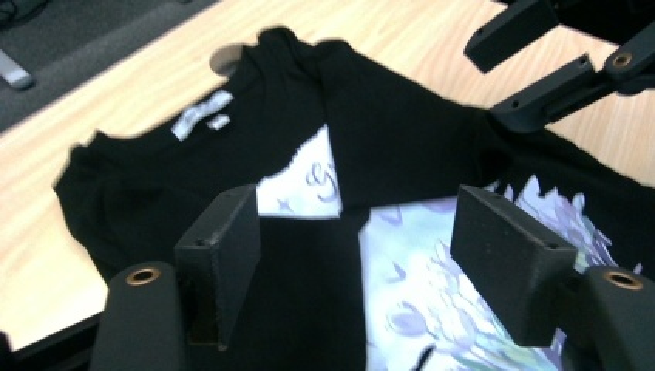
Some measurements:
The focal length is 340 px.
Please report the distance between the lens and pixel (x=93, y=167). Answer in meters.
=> 0.248 meters
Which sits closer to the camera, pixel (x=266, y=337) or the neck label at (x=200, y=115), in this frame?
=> pixel (x=266, y=337)
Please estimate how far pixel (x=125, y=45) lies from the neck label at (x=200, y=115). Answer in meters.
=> 1.189 meters
